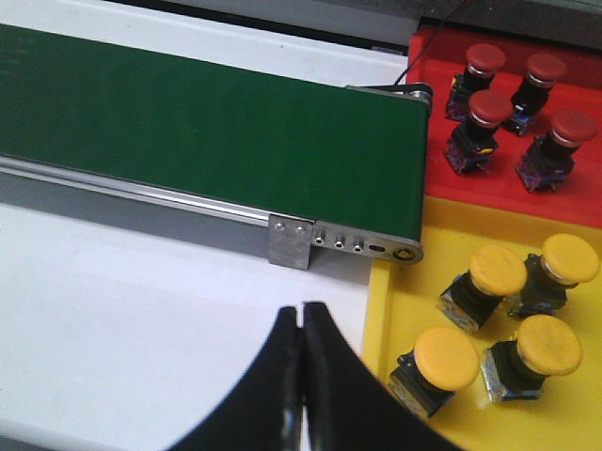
(1) Measure point (435, 163) to point (403, 165), straight line. Give it in mm.
Solution: Close to 112 mm.
(2) Measure point (434, 370) to point (16, 268), straight line. Give it in mm.
Solution: Close to 326 mm.
(3) Measure point (353, 23) to point (91, 173), straight line. Give it in mm.
Solution: Close to 366 mm.
(4) Compare point (353, 23) with point (131, 212): which one is closer to the camera?
Solution: Point (131, 212).
